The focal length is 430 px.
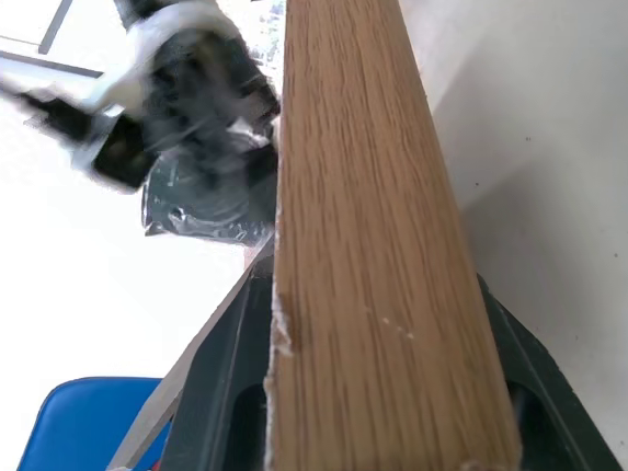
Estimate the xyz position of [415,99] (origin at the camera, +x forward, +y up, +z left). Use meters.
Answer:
(0.090, 0.029, -0.021)

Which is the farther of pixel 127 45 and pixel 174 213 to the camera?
pixel 174 213

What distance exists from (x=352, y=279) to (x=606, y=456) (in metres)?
0.04

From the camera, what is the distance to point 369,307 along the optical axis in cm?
6.0

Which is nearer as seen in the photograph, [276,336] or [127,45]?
[276,336]

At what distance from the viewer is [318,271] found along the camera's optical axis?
62 millimetres

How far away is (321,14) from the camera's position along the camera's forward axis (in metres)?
0.10

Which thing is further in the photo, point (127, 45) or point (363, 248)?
point (127, 45)

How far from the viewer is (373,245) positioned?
0.214ft

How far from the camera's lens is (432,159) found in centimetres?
7.9

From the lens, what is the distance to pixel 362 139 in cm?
7.8

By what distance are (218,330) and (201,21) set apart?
6.70 inches

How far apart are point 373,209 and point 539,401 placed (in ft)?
0.13

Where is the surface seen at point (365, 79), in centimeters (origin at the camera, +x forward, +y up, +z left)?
(9.0, 3.3, -1.1)

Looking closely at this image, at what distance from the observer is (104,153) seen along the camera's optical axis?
0.20m

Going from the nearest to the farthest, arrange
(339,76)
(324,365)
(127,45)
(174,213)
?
(324,365) < (339,76) < (127,45) < (174,213)

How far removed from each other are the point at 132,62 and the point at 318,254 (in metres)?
0.17

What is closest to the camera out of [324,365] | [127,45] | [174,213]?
[324,365]

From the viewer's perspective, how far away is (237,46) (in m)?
0.20

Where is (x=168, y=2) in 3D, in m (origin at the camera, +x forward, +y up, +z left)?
(0.204, 0.110, 0.069)

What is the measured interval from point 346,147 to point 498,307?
0.04m

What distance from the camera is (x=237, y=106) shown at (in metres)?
0.20
